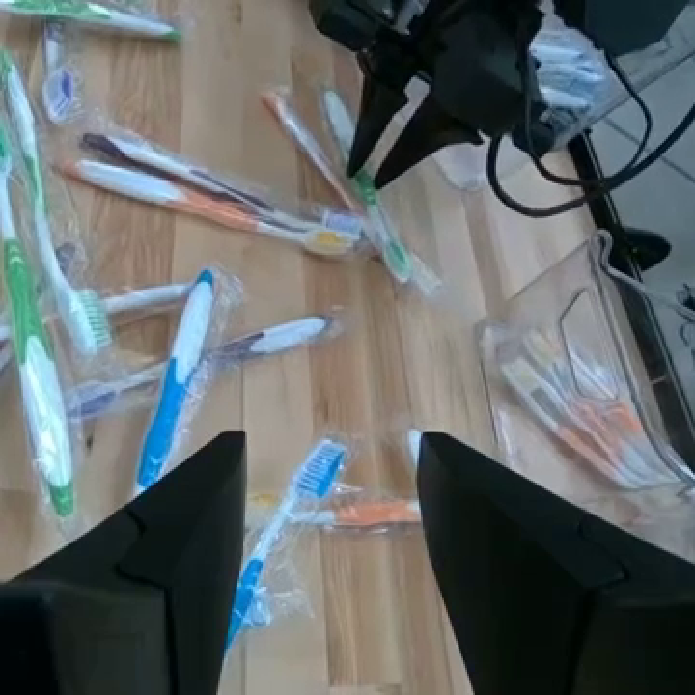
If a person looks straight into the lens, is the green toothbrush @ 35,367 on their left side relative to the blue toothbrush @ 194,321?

No

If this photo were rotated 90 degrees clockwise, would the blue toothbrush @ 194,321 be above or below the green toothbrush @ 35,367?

Below

